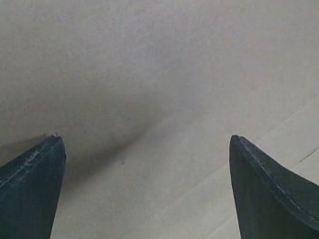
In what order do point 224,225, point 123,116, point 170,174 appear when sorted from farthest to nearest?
point 224,225 > point 170,174 > point 123,116

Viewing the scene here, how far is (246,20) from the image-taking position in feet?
0.589

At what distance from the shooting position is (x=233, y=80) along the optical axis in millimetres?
186

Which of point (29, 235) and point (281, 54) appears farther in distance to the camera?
point (281, 54)

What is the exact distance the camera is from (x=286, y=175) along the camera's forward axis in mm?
103

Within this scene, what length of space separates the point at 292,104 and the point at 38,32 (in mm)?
137

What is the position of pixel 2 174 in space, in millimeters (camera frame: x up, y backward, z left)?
(-14, -105, 41)

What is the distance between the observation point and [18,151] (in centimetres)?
14.8

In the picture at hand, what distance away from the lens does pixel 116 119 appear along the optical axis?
16.3cm

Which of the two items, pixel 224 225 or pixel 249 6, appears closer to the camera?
pixel 249 6

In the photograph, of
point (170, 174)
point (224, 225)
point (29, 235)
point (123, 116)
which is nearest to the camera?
point (29, 235)

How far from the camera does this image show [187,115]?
0.590 ft

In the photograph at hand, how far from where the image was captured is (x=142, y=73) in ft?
0.532

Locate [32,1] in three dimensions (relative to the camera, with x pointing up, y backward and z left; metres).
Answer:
(0.040, -0.133, 0.043)

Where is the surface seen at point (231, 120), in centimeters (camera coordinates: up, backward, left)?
(0.0, -19.3, -3.5)

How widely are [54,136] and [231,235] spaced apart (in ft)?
0.398

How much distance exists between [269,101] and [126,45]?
0.282ft

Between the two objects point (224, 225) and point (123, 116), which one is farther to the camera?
point (224, 225)

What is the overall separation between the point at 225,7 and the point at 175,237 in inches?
4.43

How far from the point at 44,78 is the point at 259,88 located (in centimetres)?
10.4

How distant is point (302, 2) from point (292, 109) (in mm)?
56

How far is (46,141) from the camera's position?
137 mm

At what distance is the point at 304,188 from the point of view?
0.310ft
